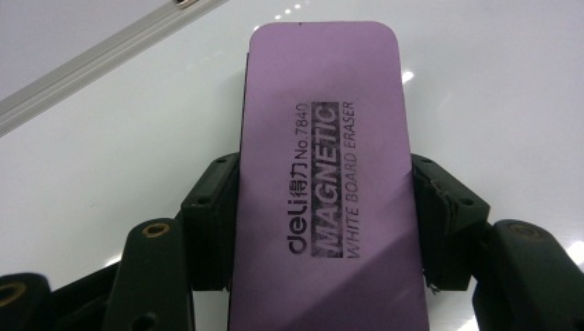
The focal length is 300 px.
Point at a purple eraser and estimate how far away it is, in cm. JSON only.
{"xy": [327, 272], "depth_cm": 7.3}
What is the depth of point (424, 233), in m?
0.075
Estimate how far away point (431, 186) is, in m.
0.072
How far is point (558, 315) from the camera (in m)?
0.044
